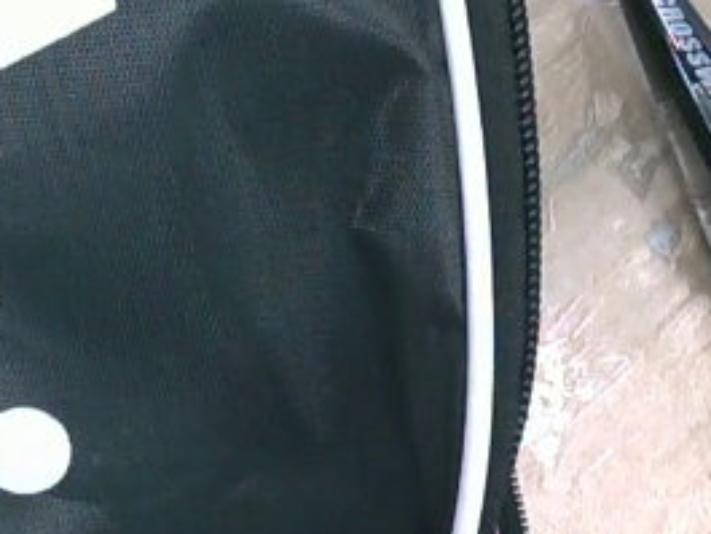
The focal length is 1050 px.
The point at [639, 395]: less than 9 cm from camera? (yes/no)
No.

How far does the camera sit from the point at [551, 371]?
Approx. 21.5 cm.

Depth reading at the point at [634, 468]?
Approx. 22.0 cm.

